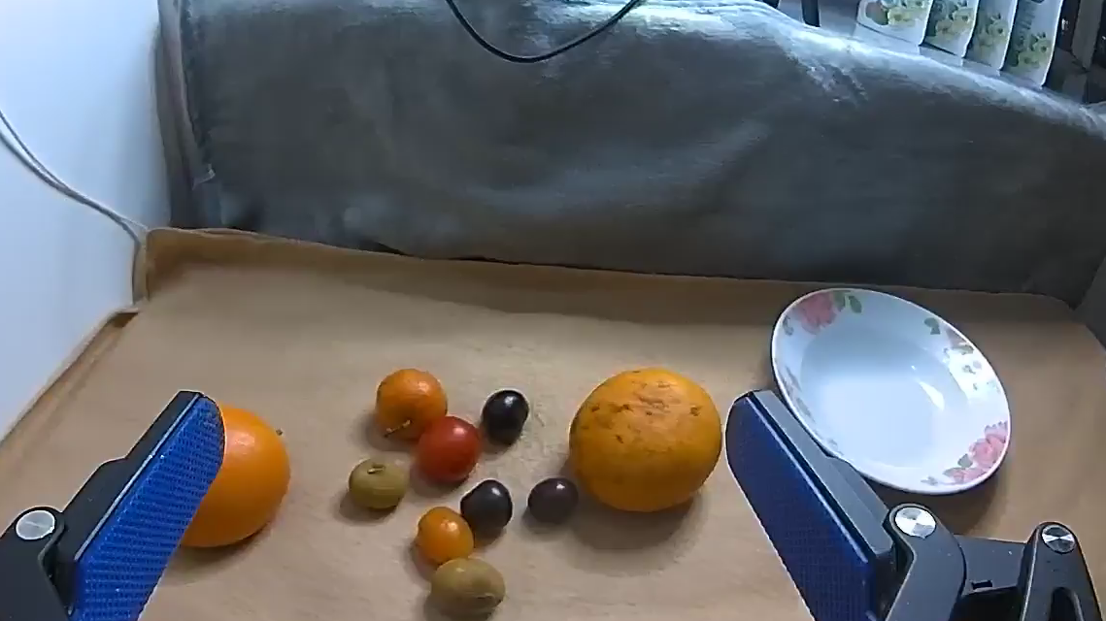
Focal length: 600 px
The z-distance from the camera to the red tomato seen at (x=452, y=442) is 27.3 cm.
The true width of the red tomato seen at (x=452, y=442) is 2.9 cm.
